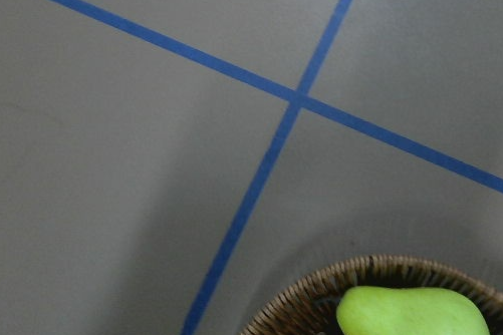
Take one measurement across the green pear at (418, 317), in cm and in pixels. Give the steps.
Real size: about 8.4 cm
Endpoints: (336, 317), (483, 317)
Apparent size = 483 - 336 = 147 px
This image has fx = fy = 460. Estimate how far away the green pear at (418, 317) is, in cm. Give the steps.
Distance from the camera = focal length * real size / apparent size = 460 * 8.4 / 147 = 26.3 cm
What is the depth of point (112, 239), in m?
0.328
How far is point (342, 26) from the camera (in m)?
0.364
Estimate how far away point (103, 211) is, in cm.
33.2
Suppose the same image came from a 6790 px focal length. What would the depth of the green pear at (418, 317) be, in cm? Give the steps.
Distance from the camera = focal length * real size / apparent size = 6790 * 8.4 / 147 = 388.0 cm
